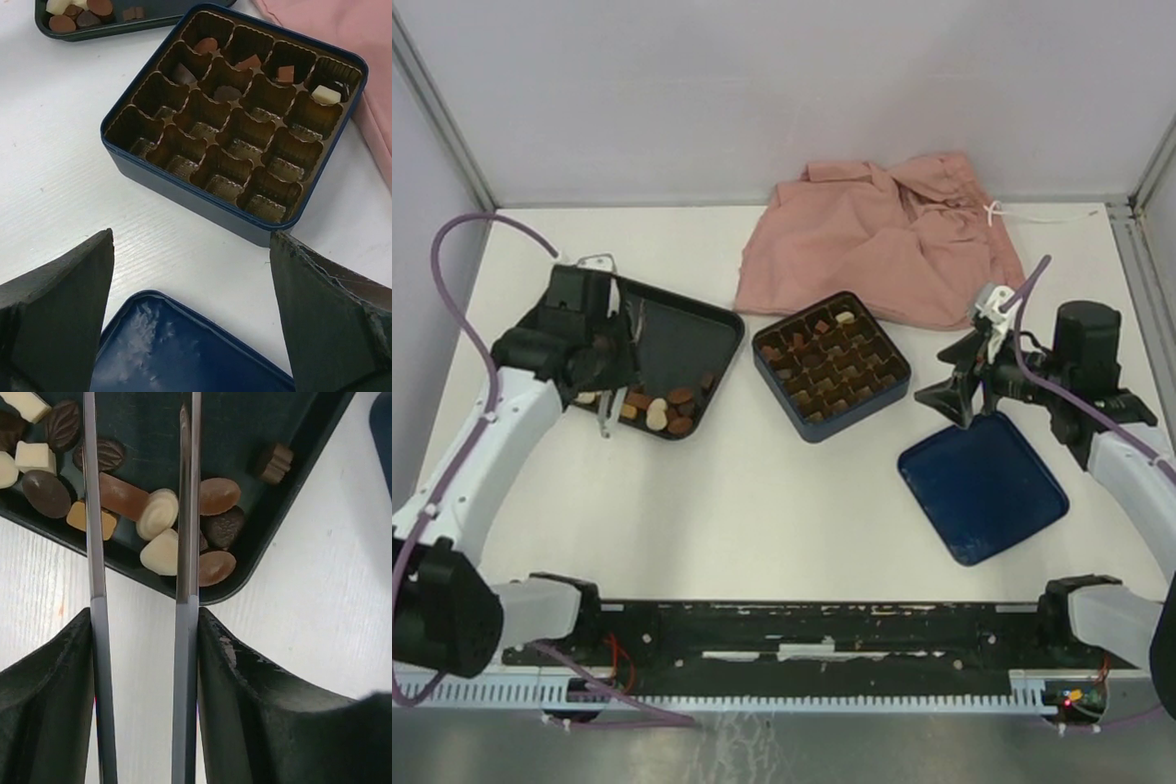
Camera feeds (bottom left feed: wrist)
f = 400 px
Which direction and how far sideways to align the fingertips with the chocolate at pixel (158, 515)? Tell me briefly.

Close to 0.008 m to the right.

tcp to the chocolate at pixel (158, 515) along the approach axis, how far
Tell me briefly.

About 0.118 m along the axis.

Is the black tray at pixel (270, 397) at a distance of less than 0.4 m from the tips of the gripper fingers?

Yes

